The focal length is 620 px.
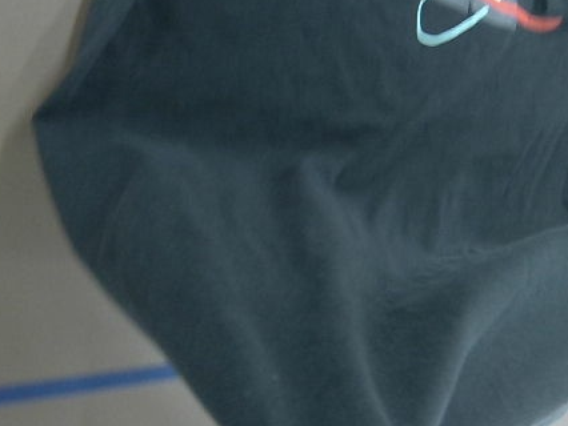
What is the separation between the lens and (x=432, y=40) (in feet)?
1.375

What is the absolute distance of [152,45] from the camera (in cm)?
30.9

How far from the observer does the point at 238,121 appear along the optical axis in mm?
344

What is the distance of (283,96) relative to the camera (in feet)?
1.175

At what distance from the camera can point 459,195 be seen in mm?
464

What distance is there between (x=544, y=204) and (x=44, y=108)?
41.7 cm

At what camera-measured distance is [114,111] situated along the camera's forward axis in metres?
0.310

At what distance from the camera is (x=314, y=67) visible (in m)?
0.367

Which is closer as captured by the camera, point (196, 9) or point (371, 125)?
point (196, 9)

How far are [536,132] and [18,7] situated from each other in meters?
0.397

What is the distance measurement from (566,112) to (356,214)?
24.7cm

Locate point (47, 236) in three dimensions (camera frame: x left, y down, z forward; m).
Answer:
(0.116, 0.012, 0.309)

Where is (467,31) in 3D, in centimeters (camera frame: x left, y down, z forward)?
(-13.0, -12.9, 43.7)

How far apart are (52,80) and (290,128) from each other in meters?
0.133

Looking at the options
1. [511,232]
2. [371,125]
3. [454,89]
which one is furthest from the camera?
[511,232]

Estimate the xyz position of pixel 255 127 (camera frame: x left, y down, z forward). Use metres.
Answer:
(0.016, -0.049, 0.351)

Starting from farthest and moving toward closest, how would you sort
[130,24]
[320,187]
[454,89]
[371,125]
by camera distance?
[454,89], [371,125], [320,187], [130,24]

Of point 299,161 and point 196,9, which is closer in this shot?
point 196,9

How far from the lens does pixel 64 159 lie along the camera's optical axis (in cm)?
29.8

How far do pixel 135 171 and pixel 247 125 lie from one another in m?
0.074

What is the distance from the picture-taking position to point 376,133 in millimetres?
405

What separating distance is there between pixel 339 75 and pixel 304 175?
2.65 inches

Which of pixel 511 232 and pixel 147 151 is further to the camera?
pixel 511 232
